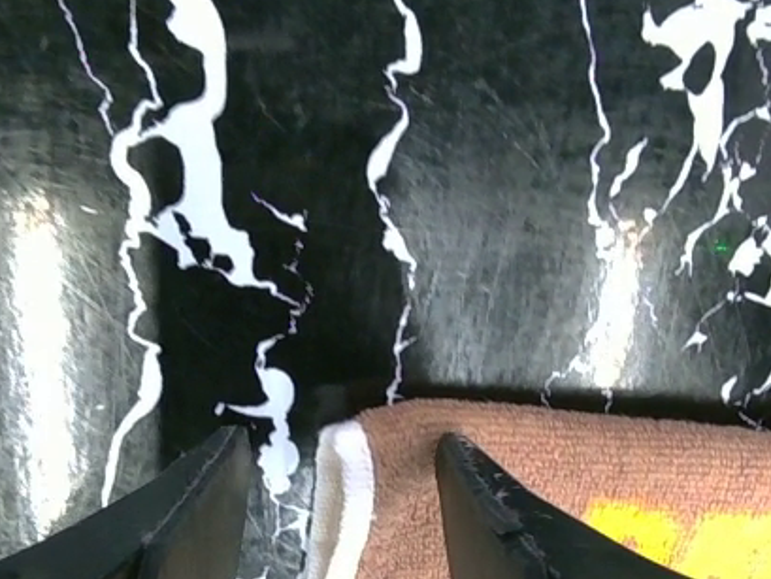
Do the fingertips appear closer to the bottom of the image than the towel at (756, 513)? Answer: no
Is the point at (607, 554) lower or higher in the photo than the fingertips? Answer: lower
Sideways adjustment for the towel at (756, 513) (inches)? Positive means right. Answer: 4
